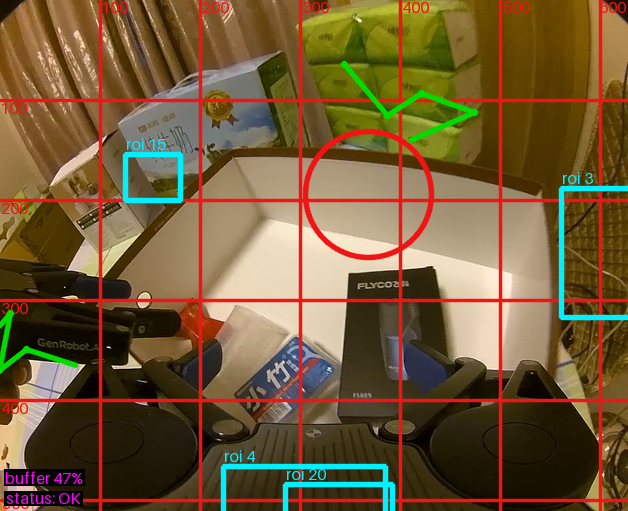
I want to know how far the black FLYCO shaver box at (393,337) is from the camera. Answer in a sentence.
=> The estimated depth of the black FLYCO shaver box at (393,337) from the camera is 210 millimeters.
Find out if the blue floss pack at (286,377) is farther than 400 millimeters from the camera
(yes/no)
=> no
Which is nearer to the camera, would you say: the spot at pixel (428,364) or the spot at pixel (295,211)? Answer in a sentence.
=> Weighing the spot at pixel (428,364) against the spot at pixel (295,211) for camera distance, the nearer is the spot at pixel (428,364).
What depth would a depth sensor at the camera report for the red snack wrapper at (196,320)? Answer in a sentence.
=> The red snack wrapper at (196,320) sits 286 millimeters from the camera.
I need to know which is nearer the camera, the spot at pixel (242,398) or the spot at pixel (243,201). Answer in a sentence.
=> Of the spot at pixel (242,398) and the spot at pixel (243,201), the one in front from the camera's view is the spot at pixel (242,398).
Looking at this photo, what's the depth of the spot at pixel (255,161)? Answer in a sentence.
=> Relative to the camera, the spot at pixel (255,161) sits at a depth of 325 millimeters.
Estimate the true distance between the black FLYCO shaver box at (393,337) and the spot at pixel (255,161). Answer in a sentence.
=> The Euclidean distance from the black FLYCO shaver box at (393,337) to the spot at pixel (255,161) measures 248 millimeters.
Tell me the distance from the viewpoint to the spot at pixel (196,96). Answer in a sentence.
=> The depth of the spot at pixel (196,96) is 326 millimeters.
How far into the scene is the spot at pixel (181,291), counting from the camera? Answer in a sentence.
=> The distance between the lens and the spot at pixel (181,291) is 316 millimeters.
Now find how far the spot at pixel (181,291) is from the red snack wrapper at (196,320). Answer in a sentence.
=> The distance separating the red snack wrapper at (196,320) and the spot at pixel (181,291) is roughly 50 millimeters.
